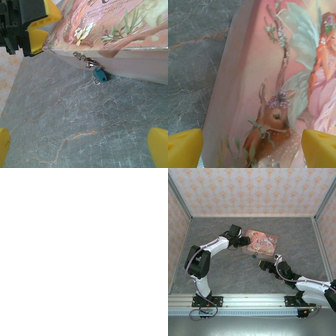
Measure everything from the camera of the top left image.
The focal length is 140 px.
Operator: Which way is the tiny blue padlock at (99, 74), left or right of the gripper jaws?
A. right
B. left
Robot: A. right
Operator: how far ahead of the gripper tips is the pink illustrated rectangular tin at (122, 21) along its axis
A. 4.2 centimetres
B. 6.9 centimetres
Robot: B. 6.9 centimetres
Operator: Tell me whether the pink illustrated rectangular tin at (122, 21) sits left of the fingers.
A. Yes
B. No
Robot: B. No
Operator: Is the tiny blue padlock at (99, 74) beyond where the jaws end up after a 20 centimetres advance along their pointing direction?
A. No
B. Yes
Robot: A. No
